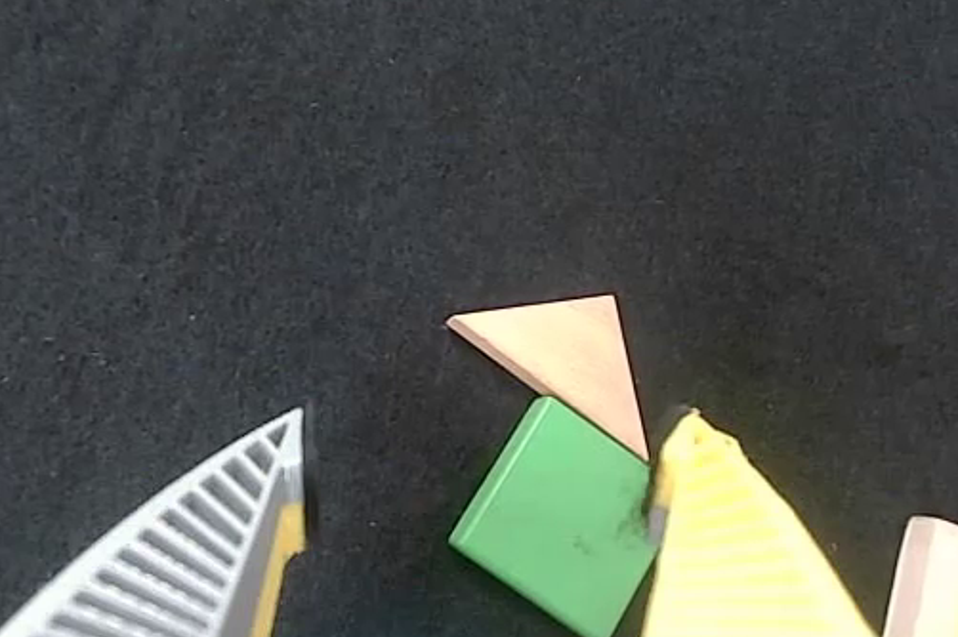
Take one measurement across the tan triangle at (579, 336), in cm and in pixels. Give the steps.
Real span: about 2.5 cm
Edge pixels: (544, 394), (606, 295)
Span in the image = sqrt((606 - 544)^2 + (394 - 295)^2) = 117 px
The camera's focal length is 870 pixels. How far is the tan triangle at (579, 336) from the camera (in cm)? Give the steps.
Depth = focal length * real span / span in the image = 870 * 2.5 / 117 = 18.6 cm
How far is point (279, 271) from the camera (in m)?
0.175
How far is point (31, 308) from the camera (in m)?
0.167
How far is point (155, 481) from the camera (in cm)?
16.5
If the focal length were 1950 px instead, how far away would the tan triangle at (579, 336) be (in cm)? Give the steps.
Depth = focal length * real span / span in the image = 1950 * 2.5 / 117 = 41.7 cm
